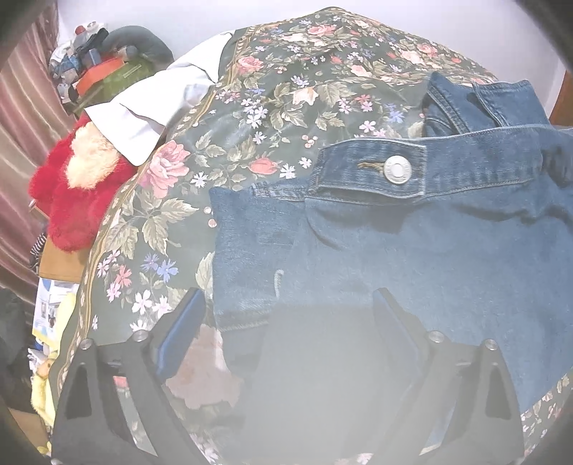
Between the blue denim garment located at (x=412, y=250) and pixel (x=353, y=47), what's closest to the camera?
The blue denim garment located at (x=412, y=250).
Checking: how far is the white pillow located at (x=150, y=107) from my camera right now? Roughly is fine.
About 27cm.
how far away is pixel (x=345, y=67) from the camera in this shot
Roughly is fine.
About 29cm.
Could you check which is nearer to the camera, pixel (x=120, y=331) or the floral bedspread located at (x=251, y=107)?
Pixel (x=120, y=331).
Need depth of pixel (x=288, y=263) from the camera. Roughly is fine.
About 13cm.
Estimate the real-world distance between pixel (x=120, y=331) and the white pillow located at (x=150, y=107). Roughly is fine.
About 34cm.
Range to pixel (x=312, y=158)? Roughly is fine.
About 19cm.
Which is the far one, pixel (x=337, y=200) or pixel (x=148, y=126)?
Pixel (x=148, y=126).
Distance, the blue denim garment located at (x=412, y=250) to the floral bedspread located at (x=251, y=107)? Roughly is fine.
About 19cm.
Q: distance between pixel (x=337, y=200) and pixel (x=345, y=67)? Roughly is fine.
About 30cm.
